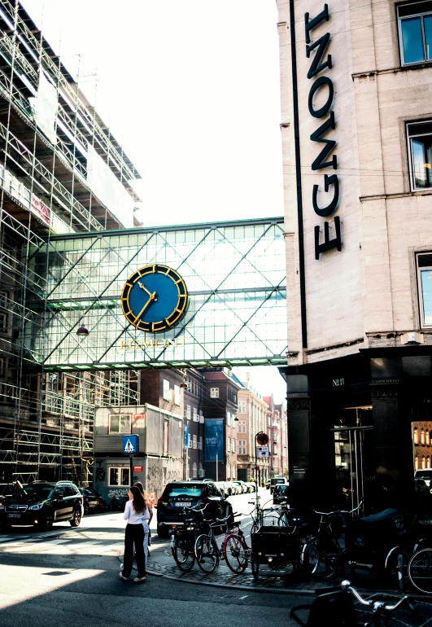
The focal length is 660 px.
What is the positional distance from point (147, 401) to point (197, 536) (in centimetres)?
4287

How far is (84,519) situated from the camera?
29.6 m

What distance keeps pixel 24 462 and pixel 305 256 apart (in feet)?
62.9

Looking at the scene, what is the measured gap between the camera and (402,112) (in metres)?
17.0

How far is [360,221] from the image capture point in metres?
16.7

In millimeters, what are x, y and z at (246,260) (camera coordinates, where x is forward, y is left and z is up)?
(31906, -1460, 2545)

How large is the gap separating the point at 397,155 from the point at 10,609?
13403mm

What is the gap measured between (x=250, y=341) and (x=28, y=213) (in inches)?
549

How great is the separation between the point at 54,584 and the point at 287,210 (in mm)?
12584

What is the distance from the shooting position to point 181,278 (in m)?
32.1

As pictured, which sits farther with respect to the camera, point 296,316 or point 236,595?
point 296,316

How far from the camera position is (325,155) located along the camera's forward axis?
18.6 metres

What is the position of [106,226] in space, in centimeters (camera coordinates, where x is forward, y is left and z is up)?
(4997, 828, 658)

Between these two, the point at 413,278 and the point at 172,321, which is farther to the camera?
the point at 172,321

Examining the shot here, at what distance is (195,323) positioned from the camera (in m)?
31.6

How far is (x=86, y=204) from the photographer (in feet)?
155

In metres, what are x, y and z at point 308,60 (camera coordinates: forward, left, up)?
(20.19, -2.85, 7.75)

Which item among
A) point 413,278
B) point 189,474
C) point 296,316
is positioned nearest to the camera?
point 413,278

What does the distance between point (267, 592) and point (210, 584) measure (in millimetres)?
1224

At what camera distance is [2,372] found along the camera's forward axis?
3272 centimetres

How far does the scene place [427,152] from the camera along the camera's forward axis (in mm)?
16844

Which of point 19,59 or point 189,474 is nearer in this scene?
point 19,59

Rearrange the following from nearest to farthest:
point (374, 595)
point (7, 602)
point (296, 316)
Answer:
point (374, 595), point (7, 602), point (296, 316)
